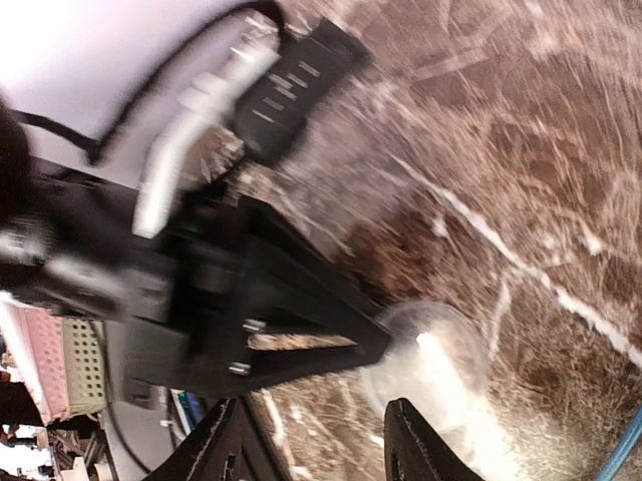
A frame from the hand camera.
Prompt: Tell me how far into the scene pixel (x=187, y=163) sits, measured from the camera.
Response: Close to 107 mm.

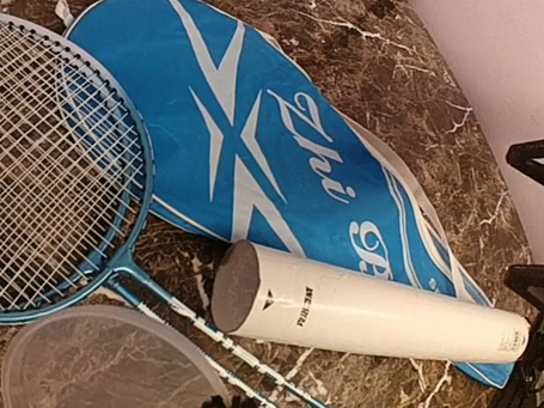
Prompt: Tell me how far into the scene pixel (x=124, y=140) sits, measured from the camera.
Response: Close to 272 mm.

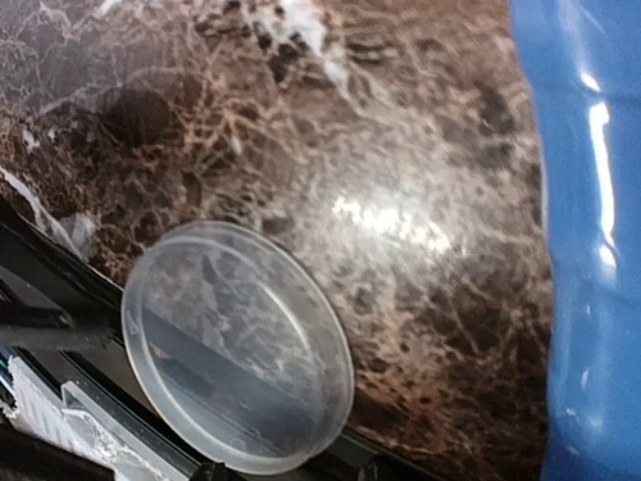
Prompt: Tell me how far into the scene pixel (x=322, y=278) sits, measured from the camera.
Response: Close to 87 mm.

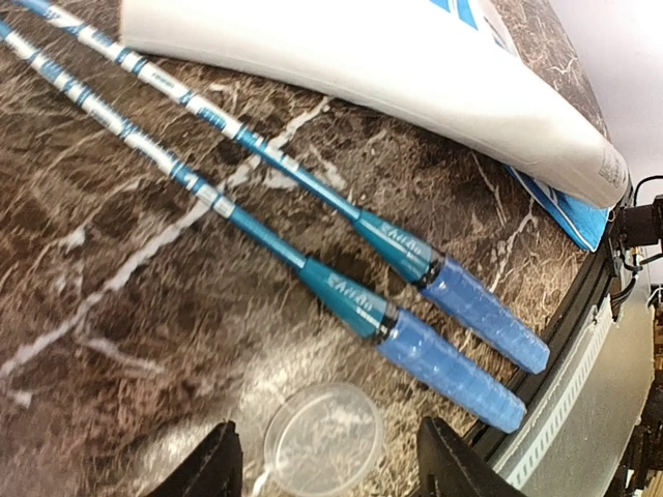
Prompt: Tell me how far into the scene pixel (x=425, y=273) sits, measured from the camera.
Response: Close to 169 mm.

